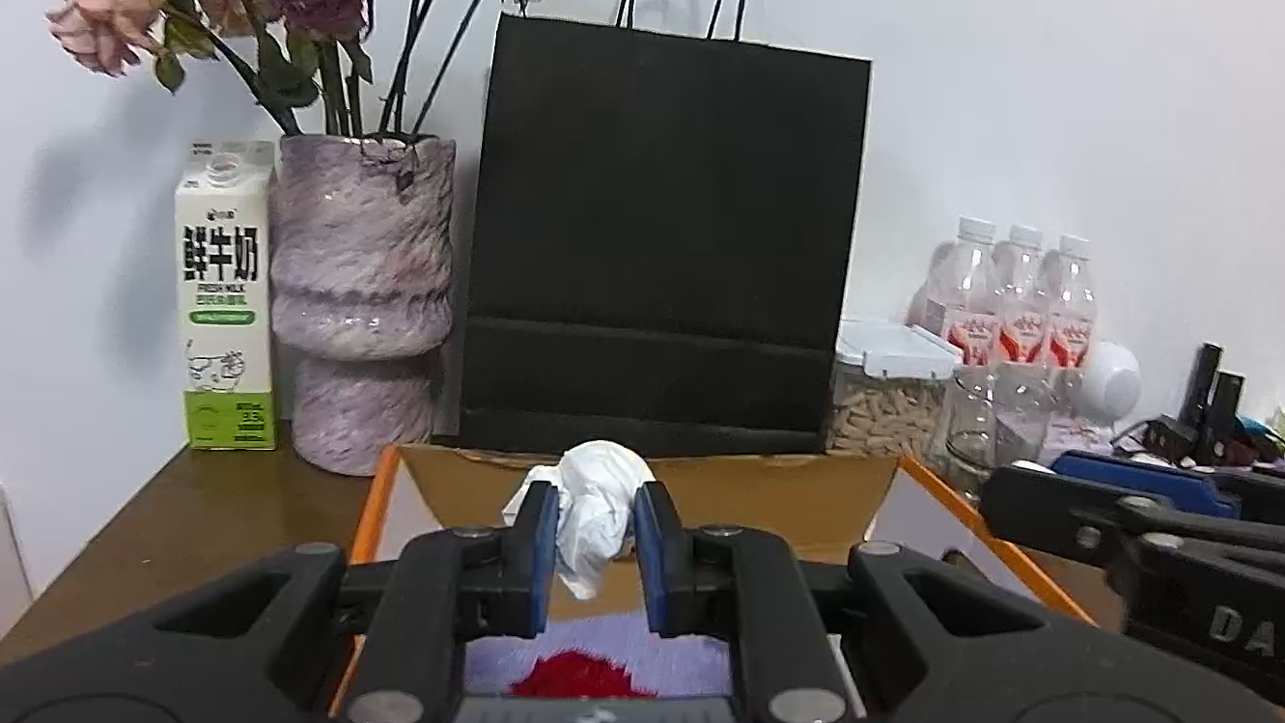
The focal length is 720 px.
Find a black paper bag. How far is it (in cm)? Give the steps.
Position in the image: (665, 191)
Endpoints: (474, 228), (845, 271)
Span in pixels = √((845 - 474)² + (271 - 228)²) = 373 px
Actual span ≈ 25.2 cm
Depth = focal length × actual span / span in pixels = 720 × 25.2 / 373 = 48.6 cm
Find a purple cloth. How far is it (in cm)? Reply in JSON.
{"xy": [665, 666], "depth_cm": 33.2}
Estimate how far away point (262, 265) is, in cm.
48.6
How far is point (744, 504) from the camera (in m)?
0.443
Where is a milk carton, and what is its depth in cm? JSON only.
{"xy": [220, 196], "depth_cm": 46.4}
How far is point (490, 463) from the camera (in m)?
0.414
